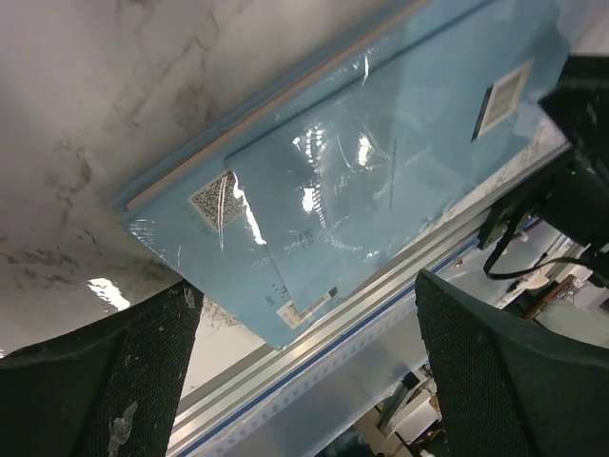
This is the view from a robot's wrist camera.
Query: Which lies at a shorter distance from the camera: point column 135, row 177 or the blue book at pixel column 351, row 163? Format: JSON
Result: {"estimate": "point column 135, row 177"}
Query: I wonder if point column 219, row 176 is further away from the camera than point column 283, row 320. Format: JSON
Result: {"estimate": false}
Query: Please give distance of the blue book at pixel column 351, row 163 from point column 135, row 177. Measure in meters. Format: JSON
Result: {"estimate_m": 0.08}
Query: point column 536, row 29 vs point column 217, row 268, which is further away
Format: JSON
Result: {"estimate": "point column 536, row 29"}
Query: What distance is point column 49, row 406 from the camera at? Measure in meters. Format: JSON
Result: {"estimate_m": 0.06}
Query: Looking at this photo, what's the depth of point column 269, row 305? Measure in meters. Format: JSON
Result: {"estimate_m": 0.18}
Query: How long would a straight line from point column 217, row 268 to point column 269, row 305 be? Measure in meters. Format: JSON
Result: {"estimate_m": 0.05}
